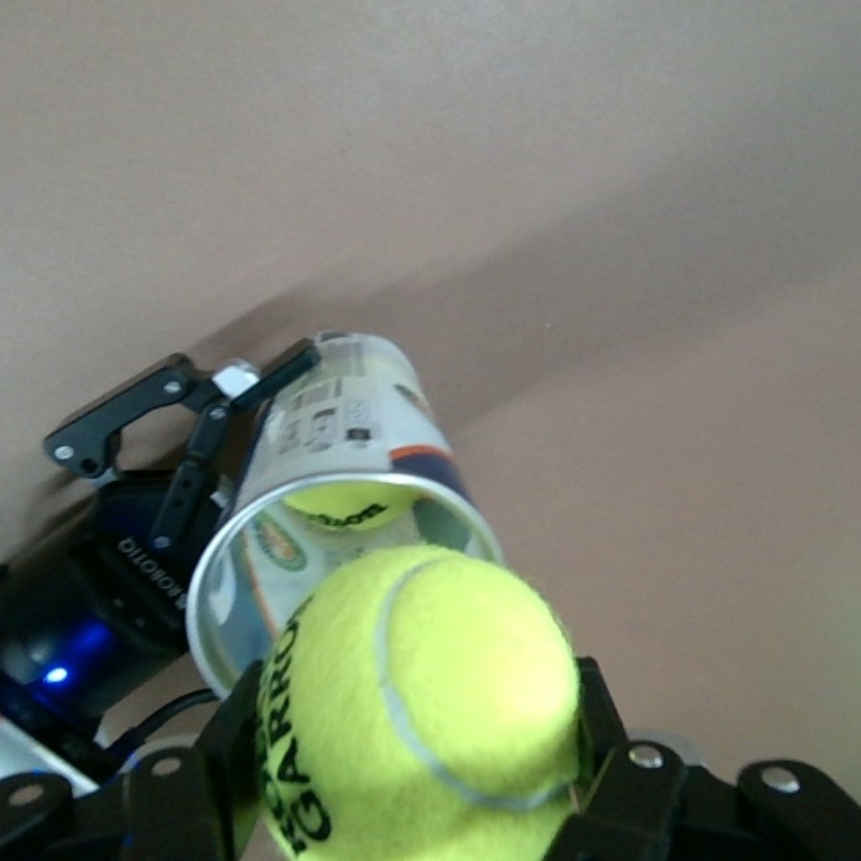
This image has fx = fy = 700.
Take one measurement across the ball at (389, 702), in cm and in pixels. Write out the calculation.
Physical size ≈ 6.0 cm
Endpoints: (257, 702), (578, 702)
Apparent size = 578 − 257 = 321 px
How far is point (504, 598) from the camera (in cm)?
13.6
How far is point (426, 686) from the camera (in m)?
0.12
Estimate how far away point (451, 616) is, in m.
0.13
